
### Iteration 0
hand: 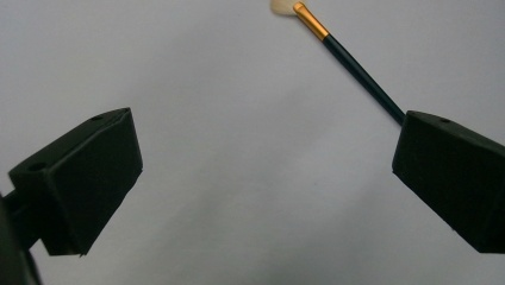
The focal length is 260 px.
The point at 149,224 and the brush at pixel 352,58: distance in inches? 7.0
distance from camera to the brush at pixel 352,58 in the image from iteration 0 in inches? 7.3

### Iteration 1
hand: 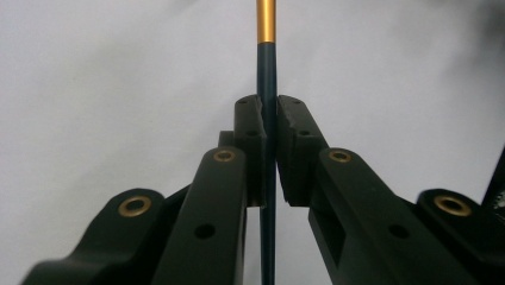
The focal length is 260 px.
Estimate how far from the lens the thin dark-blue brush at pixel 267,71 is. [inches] 3.8
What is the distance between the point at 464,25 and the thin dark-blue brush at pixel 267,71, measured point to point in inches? 11.1
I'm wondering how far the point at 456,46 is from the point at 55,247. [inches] 14.1
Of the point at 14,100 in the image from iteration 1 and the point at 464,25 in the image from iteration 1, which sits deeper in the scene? point at 464,25 in the image from iteration 1
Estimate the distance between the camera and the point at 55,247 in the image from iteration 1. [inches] 5.5

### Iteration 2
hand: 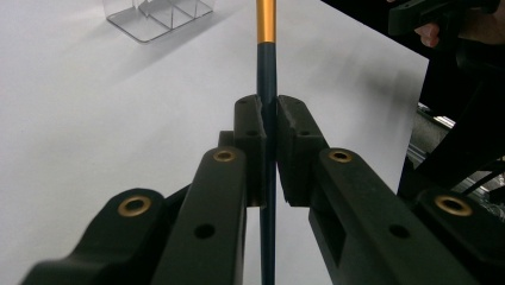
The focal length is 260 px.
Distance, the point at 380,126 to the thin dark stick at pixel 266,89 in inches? 10.0
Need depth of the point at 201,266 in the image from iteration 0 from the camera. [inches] 6.0
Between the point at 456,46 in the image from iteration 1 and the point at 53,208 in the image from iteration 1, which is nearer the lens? point at 53,208 in the image from iteration 1
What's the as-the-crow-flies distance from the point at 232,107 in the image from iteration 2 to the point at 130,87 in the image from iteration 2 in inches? 3.8
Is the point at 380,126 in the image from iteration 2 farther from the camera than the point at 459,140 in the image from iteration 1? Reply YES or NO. YES.
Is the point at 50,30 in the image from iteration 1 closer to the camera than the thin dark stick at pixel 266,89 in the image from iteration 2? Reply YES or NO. NO.
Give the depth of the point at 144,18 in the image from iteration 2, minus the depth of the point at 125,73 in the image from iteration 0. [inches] 3.1
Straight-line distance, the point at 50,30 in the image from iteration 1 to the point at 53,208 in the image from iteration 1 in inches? 4.8
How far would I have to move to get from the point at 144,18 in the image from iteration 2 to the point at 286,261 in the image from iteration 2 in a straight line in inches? 10.4
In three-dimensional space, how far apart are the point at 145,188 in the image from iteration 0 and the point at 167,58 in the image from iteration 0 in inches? 3.7
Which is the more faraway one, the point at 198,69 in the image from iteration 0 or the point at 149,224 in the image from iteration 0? point at 198,69 in the image from iteration 0
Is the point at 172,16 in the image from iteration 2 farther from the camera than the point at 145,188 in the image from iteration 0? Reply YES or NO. YES.
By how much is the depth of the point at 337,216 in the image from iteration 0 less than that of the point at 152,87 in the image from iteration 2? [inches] 3.4
